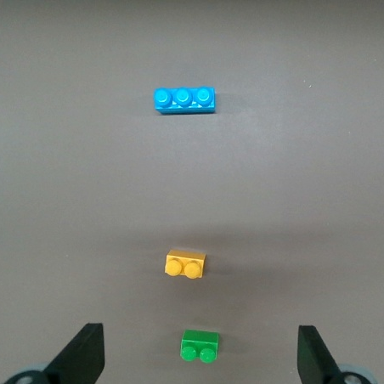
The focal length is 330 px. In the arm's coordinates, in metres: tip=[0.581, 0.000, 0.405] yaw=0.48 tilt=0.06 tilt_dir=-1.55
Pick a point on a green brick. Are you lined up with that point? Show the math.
Green brick: pixel (201, 345)
Spot straight below the gripper: (224, 209)
Offset right in the image ~ -0.044 m
Offset up in the image ~ -0.230 m
Image right, in the arm's axes = (cos(yaw), sin(yaw)) = (cos(0.48), sin(0.48)) = (0.887, 0.462)
Image up, in the arm's axes = (-sin(yaw), cos(yaw)) = (-0.462, 0.887)
Move = offset right * image right + offset up * image up = -0.044 * (0.887, 0.462) + (-0.230) * (-0.462, 0.887) = (0.067, -0.224) m
Goal = tip + move = (0.581, 0.000) + (0.067, -0.224) = (0.648, -0.224) m
Length of the move = sqrt(0.067**2 + (-0.224)**2) = 0.234 m
Lined up (within 0.02 m)? 0.234 >= 0.02, so no
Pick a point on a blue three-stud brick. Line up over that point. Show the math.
Blue three-stud brick: pixel (184, 99)
Spot straight below the gripper: (224, 209)
Offset right in the image ~ -0.057 m
Offset up in the image ~ 0.178 m
Image right, in the arm's axes = (cos(yaw), sin(yaw)) = (cos(0.48), sin(0.48)) = (0.887, 0.462)
Image up, in the arm's axes = (-sin(yaw), cos(yaw)) = (-0.462, 0.887)
Move = offset right * image right + offset up * image up = -0.057 * (0.887, 0.462) + 0.178 * (-0.462, 0.887) = (-0.133, 0.132) m
Goal = tip + move = (0.581, 0.000) + (-0.133, 0.132) = (0.448, 0.132) m
Length of the move = sqrt((-0.133)**2 + 0.132**2) = 0.187 m
Lined up before the move (within 0.02 m)? 0.187 >= 0.02, so no
